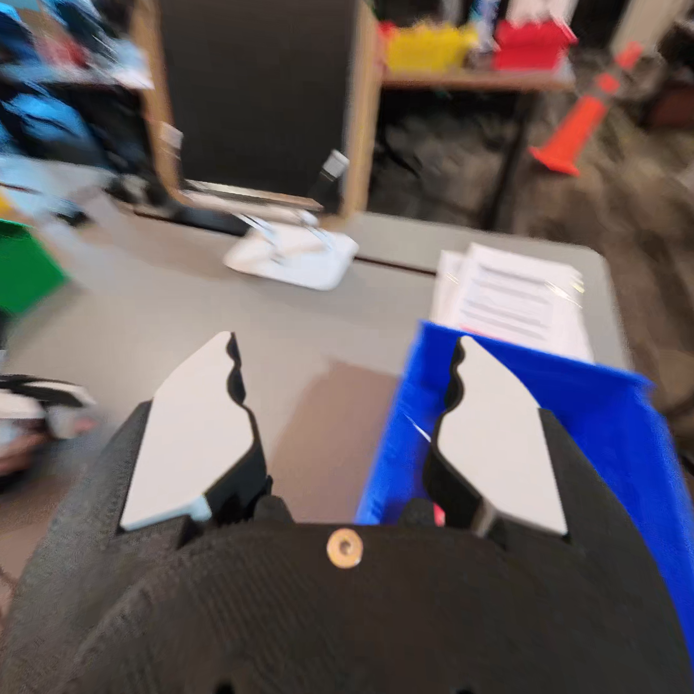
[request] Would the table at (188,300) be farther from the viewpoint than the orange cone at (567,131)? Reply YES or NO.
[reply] NO
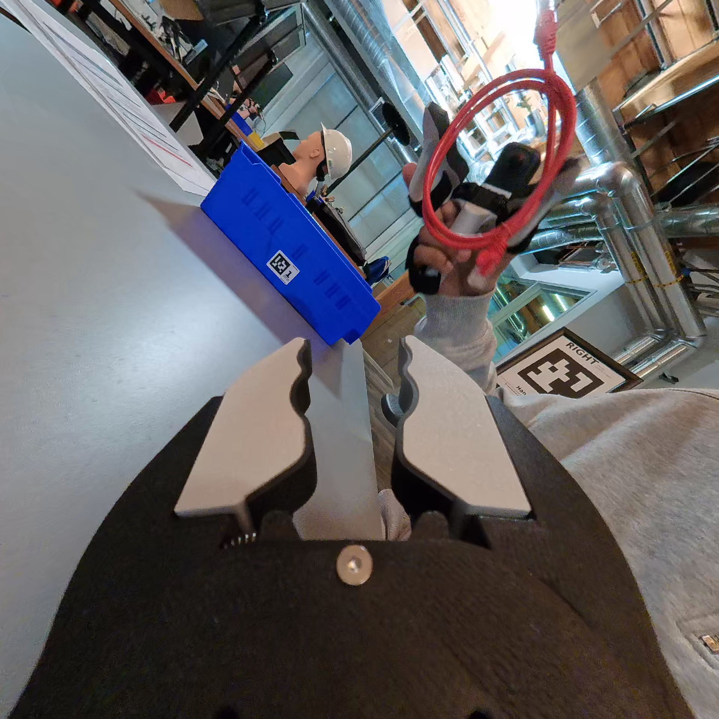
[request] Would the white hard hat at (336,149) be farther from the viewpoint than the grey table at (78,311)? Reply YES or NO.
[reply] YES
